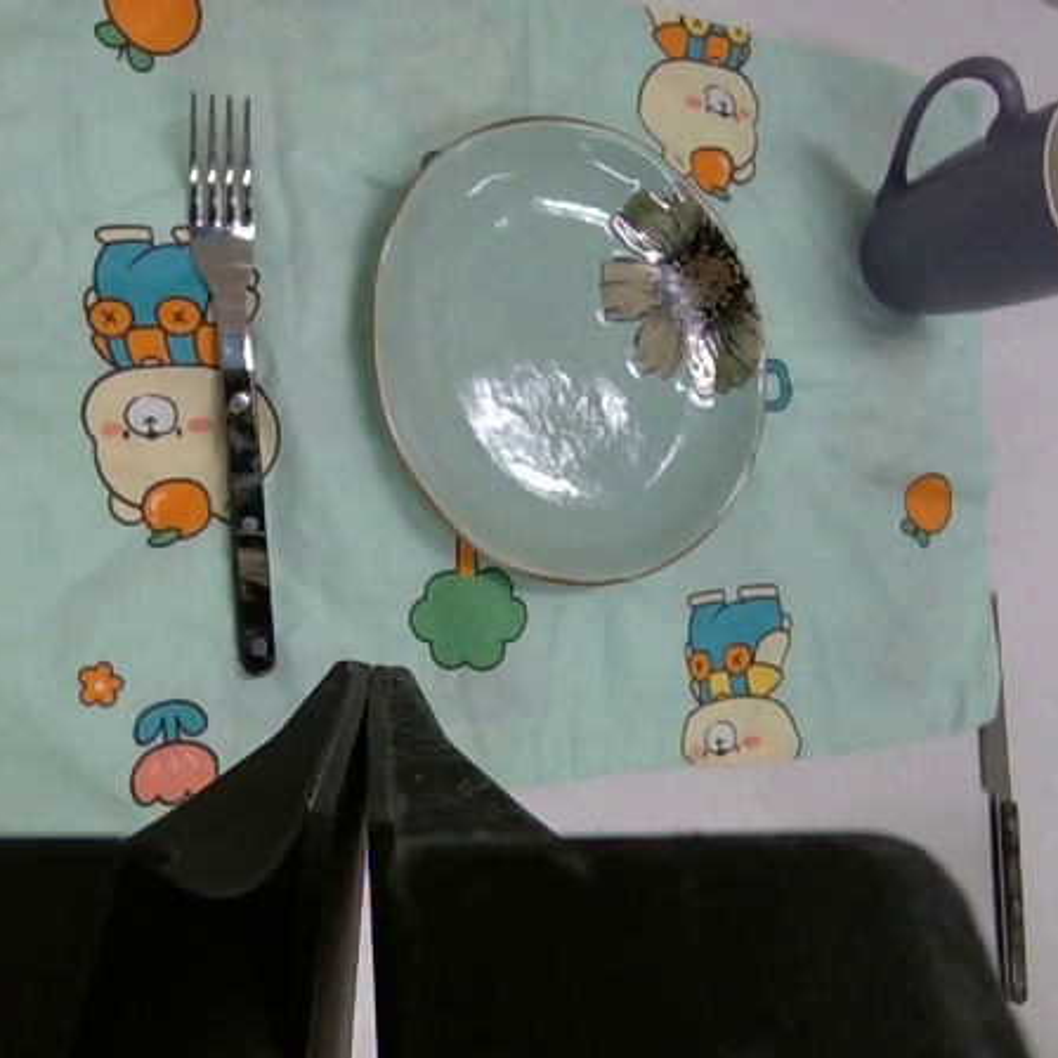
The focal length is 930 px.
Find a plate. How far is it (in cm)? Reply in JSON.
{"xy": [572, 329], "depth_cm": 40.6}
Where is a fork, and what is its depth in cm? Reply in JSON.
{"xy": [220, 187], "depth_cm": 34.9}
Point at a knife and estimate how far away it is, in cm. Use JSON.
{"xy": [993, 738], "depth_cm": 51.9}
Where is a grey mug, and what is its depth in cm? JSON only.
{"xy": [1040, 211], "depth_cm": 39.1}
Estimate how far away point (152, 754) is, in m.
0.339
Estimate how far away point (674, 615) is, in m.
0.431
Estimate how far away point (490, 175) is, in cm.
38.5
